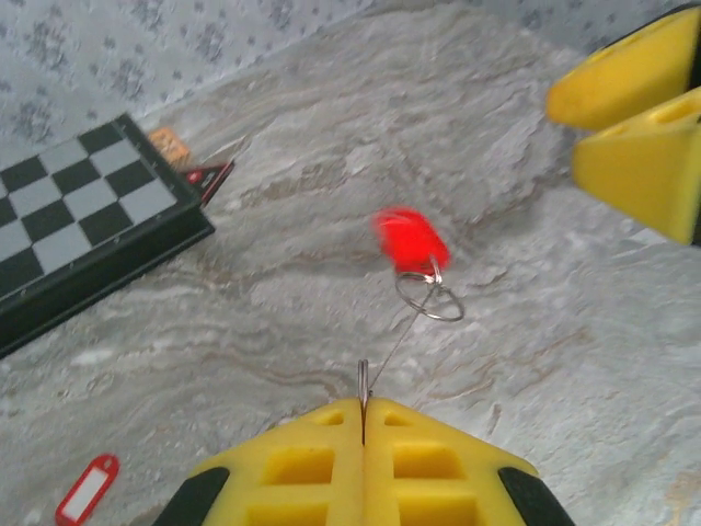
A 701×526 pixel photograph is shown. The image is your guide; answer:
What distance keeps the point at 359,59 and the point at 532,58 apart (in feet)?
0.76

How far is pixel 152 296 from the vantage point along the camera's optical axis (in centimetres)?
38.3

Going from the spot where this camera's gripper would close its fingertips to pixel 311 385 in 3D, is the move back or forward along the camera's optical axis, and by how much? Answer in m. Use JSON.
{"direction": "forward", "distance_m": 0.238}

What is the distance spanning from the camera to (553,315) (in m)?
0.35

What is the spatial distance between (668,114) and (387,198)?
0.32 meters

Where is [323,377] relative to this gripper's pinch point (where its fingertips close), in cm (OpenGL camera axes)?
(-2.6, -5.3, -24.1)

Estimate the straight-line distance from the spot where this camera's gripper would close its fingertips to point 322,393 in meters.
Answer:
0.24

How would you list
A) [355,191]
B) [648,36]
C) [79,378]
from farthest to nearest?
[355,191] > [79,378] > [648,36]

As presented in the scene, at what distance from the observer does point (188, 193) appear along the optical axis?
1.298 ft

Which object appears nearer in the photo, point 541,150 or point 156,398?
point 156,398

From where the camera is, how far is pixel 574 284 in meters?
0.37

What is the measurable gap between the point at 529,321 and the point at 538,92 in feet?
1.06

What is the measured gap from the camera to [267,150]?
0.49m

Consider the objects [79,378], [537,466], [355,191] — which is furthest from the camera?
[355,191]

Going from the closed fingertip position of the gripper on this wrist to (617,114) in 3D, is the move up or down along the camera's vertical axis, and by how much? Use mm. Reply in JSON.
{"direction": "up", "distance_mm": 103}

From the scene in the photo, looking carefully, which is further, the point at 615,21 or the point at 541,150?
the point at 615,21

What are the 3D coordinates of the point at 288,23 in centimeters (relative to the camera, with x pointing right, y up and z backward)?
(-9.7, 34.7, -61.7)

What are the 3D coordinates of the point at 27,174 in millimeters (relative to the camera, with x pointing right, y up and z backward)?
(-325, 88, -421)

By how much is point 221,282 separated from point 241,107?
257mm

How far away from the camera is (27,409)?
0.33 meters

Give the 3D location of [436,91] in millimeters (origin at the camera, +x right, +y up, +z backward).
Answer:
(101, 215, -535)

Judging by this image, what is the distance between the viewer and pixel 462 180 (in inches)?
17.56

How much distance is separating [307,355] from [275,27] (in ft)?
1.61

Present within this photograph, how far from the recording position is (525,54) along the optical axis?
0.57 m

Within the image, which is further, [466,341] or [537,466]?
[466,341]

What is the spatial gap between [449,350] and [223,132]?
1.189 ft

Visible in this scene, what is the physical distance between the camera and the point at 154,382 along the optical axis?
1.105 feet
